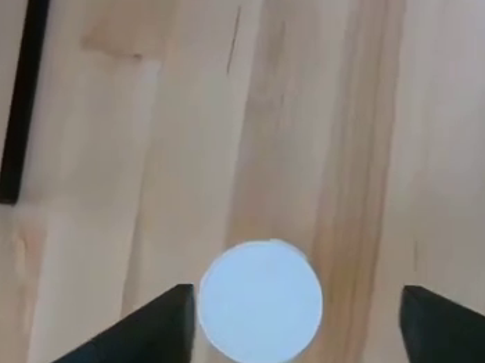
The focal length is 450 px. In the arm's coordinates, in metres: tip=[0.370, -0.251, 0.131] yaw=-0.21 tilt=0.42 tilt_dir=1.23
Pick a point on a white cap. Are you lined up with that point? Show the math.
White cap: at (259, 302)
Spot straight below the gripper: (278, 289)
Gap right in the picture ≈ -0.007 m
Gap up in the picture ≈ -0.005 m
Picture right, in the arm's axes = (cos(yaw), sin(yaw)) = (cos(-0.21), sin(-0.21)) = (0.978, -0.208)
Picture up, in the arm's axes = (-sin(yaw), cos(yaw)) = (0.208, 0.978)
Move = gap right × picture right + gap up × picture up = -0.007 × (0.978, -0.208) + (-0.005) × (0.208, 0.978) = (-0.008, -0.003) m
Goal = tip + move = (0.370, -0.251) + (-0.008, -0.003) = (0.362, -0.254) m
Length of the move = √((-0.008)² + (-0.003)²) = 0.009 m
Lined up (within 0.02 m)? 0.009 < 0.02, so yes
